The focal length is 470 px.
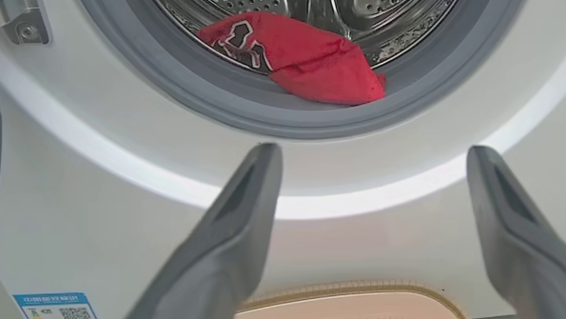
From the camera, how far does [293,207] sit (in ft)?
1.394

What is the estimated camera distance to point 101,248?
0.443 metres

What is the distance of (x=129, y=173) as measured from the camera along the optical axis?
1.302 feet

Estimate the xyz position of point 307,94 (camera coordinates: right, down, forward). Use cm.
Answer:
(2.2, -5.5, 40.4)

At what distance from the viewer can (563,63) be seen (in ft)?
1.100

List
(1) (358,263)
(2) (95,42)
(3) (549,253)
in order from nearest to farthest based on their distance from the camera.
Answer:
(3) (549,253), (2) (95,42), (1) (358,263)

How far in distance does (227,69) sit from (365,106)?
122mm

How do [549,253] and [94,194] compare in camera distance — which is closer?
[549,253]

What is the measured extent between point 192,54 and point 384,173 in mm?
191

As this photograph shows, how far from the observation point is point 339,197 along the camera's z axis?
42.4 cm

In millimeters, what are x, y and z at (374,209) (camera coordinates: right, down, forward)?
(83, 46, 415)

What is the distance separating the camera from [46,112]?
1.206 ft

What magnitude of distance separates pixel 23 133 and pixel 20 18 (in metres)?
0.084

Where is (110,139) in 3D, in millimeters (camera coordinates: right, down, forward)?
(-131, -16, 394)

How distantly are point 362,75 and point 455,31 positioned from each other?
83 millimetres

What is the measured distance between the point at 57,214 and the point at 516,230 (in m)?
0.410

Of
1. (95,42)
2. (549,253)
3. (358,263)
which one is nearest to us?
(549,253)

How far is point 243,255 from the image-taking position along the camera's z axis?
0.086 meters

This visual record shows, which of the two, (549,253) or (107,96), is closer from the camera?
(549,253)

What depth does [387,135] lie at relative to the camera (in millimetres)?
389

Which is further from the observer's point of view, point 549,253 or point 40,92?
point 40,92

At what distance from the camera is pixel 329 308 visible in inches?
18.23

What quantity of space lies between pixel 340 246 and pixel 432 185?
10.6 centimetres
